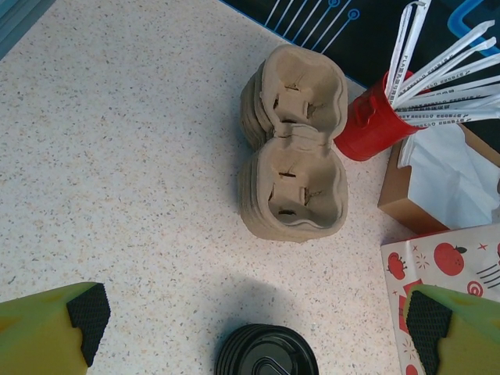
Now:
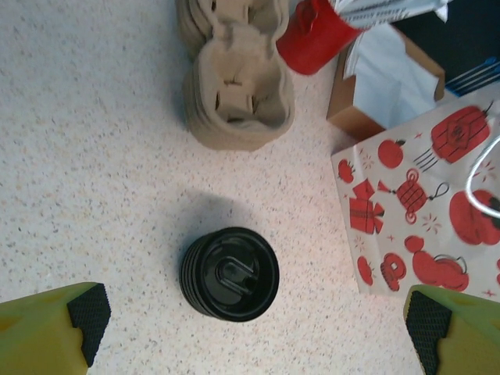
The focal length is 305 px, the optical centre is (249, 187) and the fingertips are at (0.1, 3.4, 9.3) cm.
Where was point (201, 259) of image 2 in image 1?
[242, 354]
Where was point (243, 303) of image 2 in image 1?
out of view
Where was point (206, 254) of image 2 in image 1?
[248, 349]
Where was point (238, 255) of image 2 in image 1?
[278, 356]
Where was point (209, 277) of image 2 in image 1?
out of view
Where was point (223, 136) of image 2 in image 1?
[273, 231]
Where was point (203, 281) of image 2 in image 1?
out of view
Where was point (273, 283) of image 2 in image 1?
out of view
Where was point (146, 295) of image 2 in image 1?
out of view
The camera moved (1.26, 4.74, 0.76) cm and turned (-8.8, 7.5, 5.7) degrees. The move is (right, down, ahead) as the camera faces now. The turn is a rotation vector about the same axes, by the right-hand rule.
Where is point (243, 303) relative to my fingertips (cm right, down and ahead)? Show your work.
In image 1: out of view, so can't triangulate
Estimated depth ≈ 30.1 cm
Right of the camera = (x − centre x) × depth / focal length = (243 − 249) × 30.1 / 305 = -0.6 cm
Down from the camera = (y − centre y) × depth / focal length = (303 − 187) × 30.1 / 305 = 11.4 cm
From the fingertips = (right, down, depth) − fingertips = (-0.6, 11.4, 30.1) − (0.1, 3.4, 9.3) = (-0.7, 8.0, 20.8) cm
If I closed now, would that point be between the fingertips? no
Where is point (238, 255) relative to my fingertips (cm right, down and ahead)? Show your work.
In image 1: (278, 356)
Lens distortion: small
With the camera's turn undone = (278, 356) rotated by (8.8, -7.5, -5.7) degrees = (251, 297)
Parallax in y = 297 − 255 = 42 px
Pixels from centre = 297 − 187 = 110 px
Depth = (focal length × move down − pixels from centre × move ahead) / parallax = (305 × 4.74 − 110 × 0.76) / 42 = (1445.7 − 83.6) / 42 = 1362.1 / 42 = 32.4 cm
Right of the camera = (x − centre x) × depth / focal length = (238 − 249) × 32.4 / 305 = -1.2 cm
Down from the camera = (y − centre y) × depth / focal length = (255 − 187) × 32.4 / 305 = 7.2 cm
From the fingertips = (right, down, depth) − fingertips = (-1.2, 7.2, 32.4) − (0.1, 3.4, 9.3) = (-1.3, 3.8, 23.1) cm
If I closed now, would that point be between the fingertips? no
